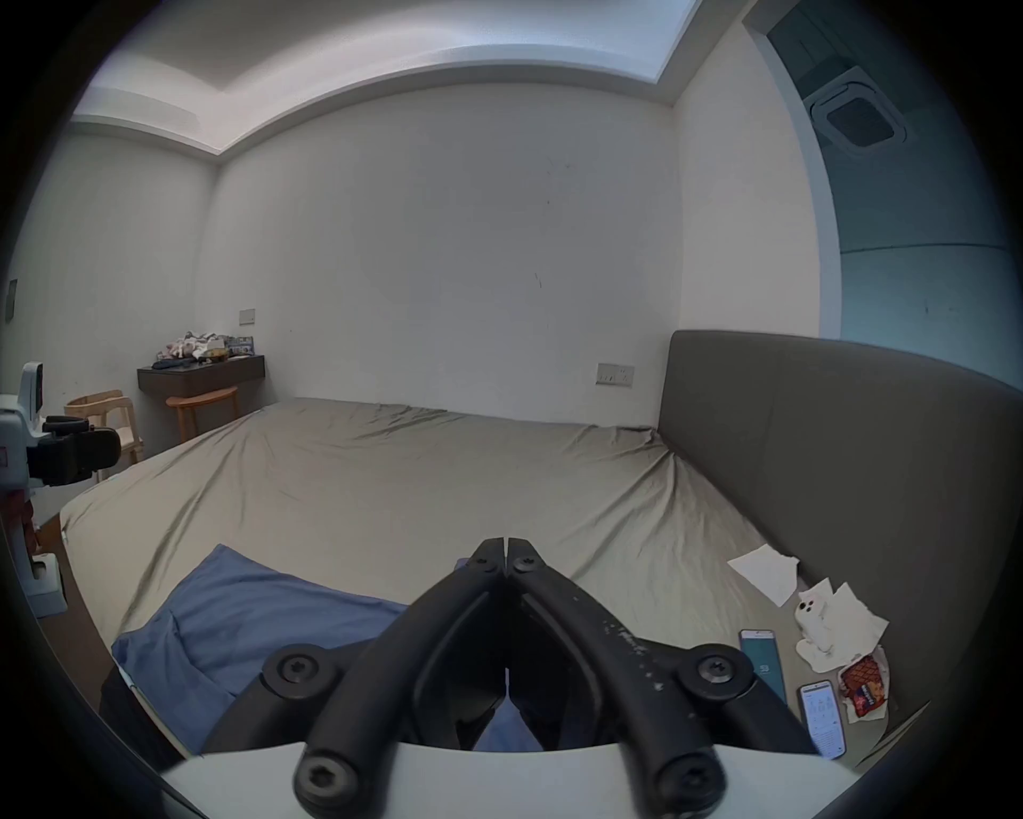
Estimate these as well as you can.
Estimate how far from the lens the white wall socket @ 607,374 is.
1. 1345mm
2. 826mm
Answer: 1.
